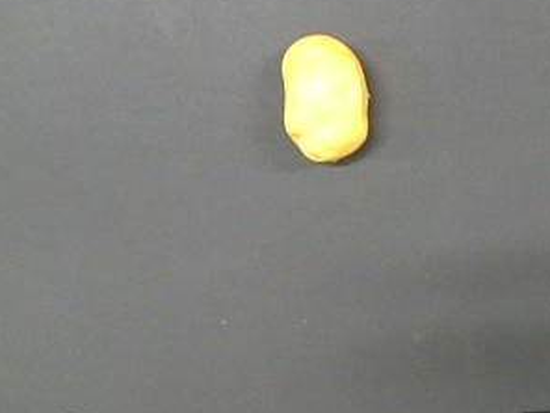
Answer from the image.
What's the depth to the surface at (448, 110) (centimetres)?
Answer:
55.3 centimetres
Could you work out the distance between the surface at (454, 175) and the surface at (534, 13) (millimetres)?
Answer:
139 millimetres
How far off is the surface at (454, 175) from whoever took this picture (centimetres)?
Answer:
56.1 centimetres
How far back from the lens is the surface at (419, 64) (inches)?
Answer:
21.7 inches
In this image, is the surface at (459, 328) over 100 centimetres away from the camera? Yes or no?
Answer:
no
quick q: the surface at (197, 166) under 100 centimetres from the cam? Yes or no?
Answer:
yes
